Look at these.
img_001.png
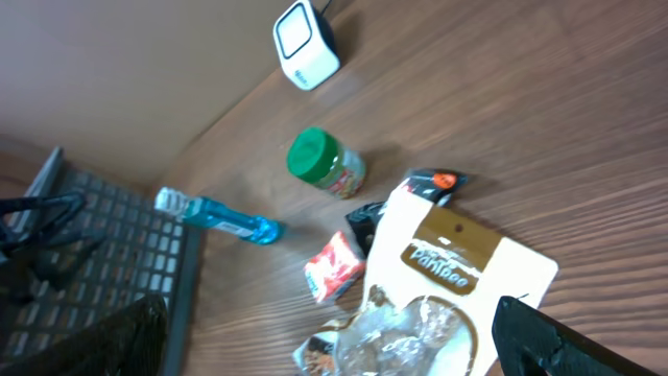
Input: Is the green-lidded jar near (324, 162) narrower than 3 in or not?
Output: yes
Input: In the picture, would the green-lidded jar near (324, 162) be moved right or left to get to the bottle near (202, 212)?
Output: left
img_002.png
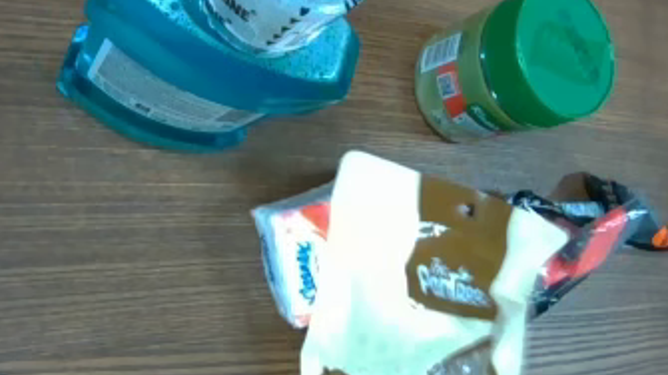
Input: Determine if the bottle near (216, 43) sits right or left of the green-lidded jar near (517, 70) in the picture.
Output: left
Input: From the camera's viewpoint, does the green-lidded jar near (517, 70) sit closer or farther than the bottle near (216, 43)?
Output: farther
